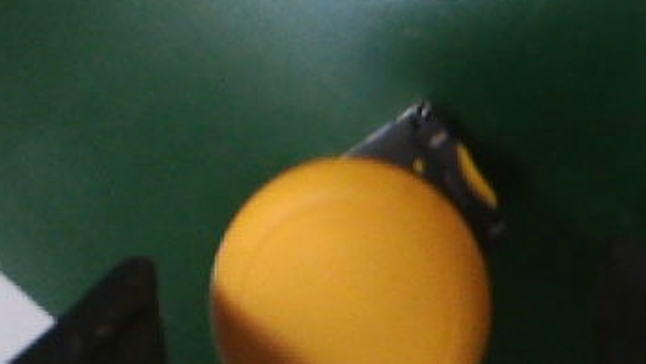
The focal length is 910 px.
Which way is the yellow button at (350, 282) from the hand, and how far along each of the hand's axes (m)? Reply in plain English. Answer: Looks like 0.005 meters left, 0.006 meters up and 0.001 meters back.
